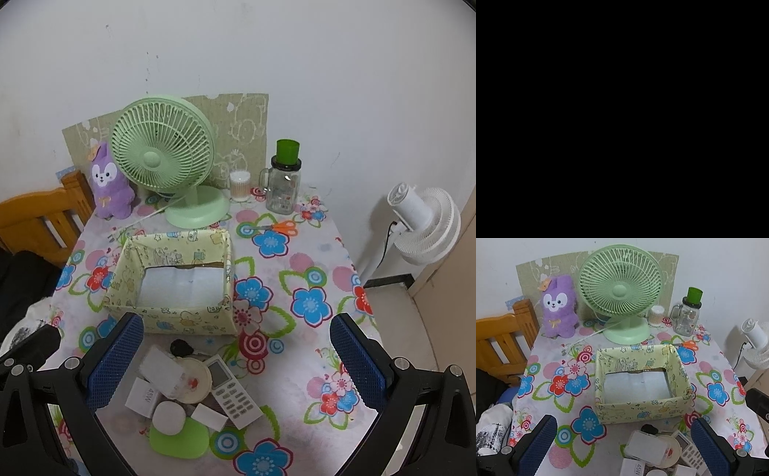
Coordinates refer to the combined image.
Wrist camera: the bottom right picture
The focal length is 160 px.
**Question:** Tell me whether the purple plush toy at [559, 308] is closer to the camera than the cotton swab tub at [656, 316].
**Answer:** yes

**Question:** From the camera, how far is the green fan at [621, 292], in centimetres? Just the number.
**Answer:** 36.2

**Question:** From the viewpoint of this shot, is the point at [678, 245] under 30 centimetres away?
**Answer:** no

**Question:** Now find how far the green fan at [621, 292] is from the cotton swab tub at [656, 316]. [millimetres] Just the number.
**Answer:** 259

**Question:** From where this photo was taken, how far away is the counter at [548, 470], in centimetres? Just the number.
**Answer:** 25.9

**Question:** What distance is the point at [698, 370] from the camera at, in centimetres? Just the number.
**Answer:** 46.8

